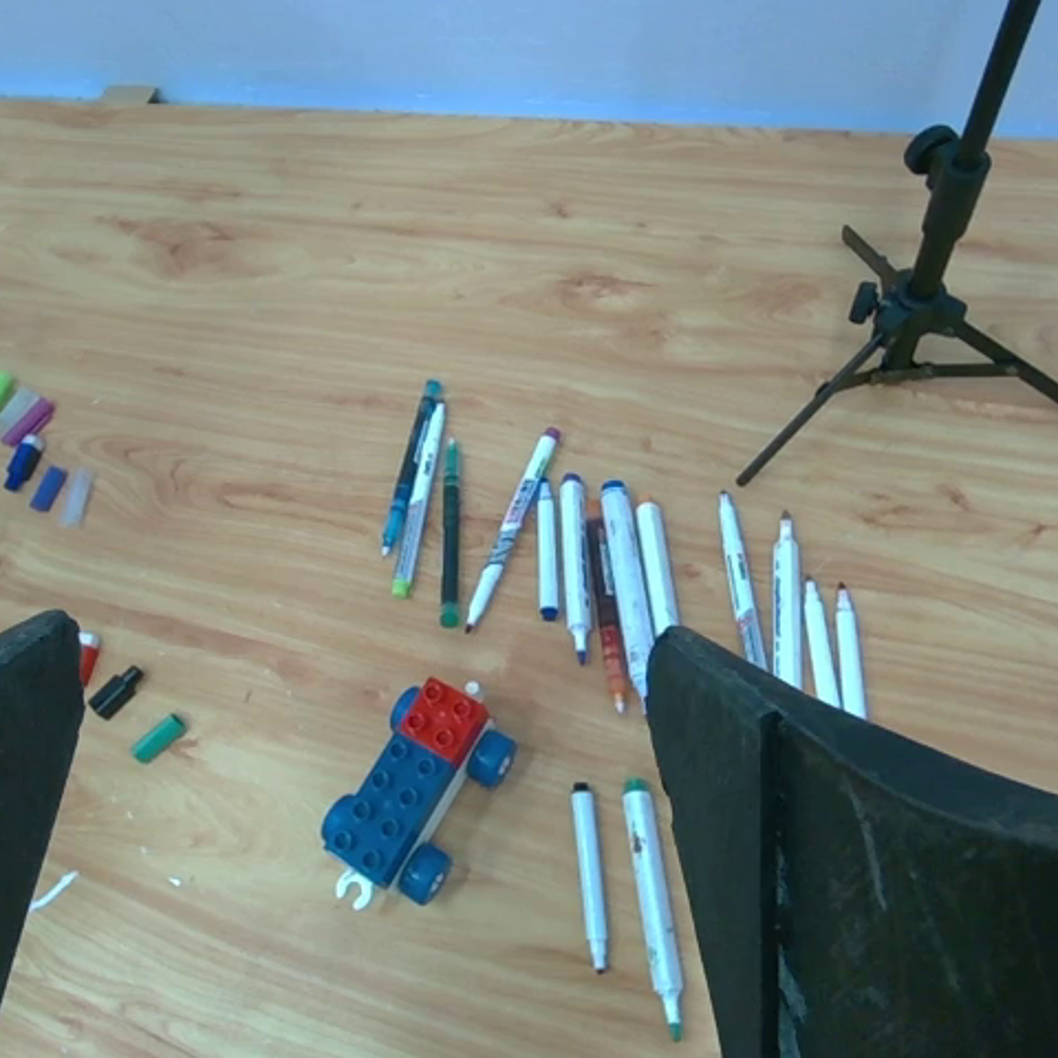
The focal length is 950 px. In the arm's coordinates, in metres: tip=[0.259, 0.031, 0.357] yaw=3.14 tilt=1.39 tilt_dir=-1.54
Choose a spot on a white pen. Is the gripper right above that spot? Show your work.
White pen: at (583, 792)
Where the gripper would land: (544, 915)
Offset right in the picture ≈ 0.023 m
Offset up in the picture ≈ 0.054 m
Picture right, in the arm's axes = (cos(yaw), sin(yaw)) = (cos(3.14), sin(3.14)) = (-1.000, 0.002)
Picture up, in the arm's axes = (-sin(yaw), cos(yaw)) = (-0.002, -1.000)
Move = offset right * picture right + offset up * picture up = 0.023 * (-1.000, 0.002) + 0.054 * (-0.002, -1.000) = (-0.023, -0.054) m
Goal = tip + move = (0.259, 0.031) + (-0.023, -0.054) = (0.236, -0.023) m
Distance to move = sqrt((-0.023)^2 + (-0.054)^2) = 0.059 m
Lined up (within 0.02 m)? 0.059 >= 0.02, so no
